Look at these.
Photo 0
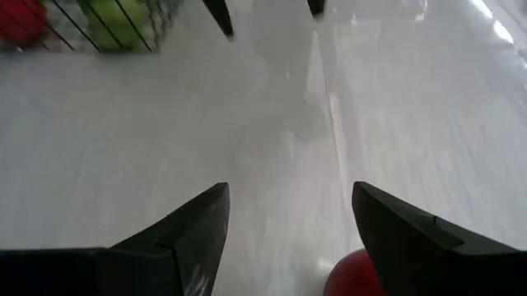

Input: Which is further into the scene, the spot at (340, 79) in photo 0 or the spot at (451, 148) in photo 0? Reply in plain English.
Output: That would be the spot at (340, 79) in photo 0.
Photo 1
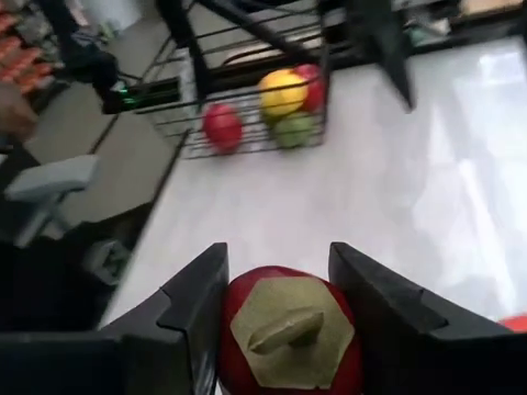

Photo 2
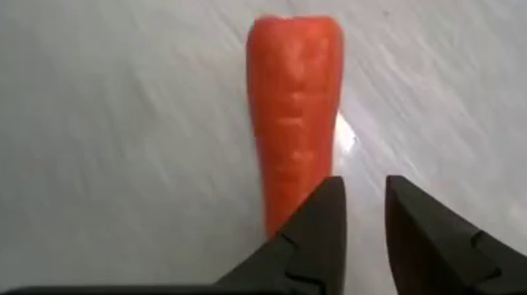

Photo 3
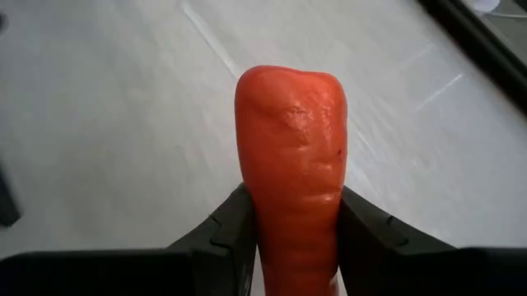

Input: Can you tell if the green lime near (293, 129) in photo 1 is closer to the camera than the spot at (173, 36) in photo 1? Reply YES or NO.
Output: YES
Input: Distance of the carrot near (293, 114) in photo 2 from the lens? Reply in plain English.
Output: About 16.2 centimetres from the camera.
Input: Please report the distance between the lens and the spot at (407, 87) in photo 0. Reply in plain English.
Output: 25.2 centimetres, roughly.
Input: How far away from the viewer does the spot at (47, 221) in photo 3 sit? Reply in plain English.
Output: About 23.1 centimetres.
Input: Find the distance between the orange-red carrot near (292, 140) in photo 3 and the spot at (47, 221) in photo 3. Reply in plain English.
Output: Somewhere around 25.7 centimetres.
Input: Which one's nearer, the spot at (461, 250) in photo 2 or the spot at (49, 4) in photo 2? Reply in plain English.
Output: The nearer one is the spot at (461, 250) in photo 2.
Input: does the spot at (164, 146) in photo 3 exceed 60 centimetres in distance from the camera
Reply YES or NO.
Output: NO
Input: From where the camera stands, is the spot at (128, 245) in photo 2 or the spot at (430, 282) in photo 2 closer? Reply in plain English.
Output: That's the spot at (430, 282) in photo 2.
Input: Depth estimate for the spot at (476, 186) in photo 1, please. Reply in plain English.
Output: The spot at (476, 186) in photo 1 sits about 40.6 centimetres away.
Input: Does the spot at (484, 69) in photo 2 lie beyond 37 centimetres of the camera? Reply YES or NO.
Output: NO
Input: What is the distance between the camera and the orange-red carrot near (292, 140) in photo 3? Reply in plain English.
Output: Maybe 8.1 centimetres.
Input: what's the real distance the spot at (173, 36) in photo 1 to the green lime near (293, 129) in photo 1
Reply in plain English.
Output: Straight line: 31.2 centimetres.
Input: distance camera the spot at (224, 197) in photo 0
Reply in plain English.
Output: 9.6 centimetres.
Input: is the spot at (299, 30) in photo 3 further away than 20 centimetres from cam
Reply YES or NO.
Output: YES
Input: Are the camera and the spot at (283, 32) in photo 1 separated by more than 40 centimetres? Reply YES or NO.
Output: YES
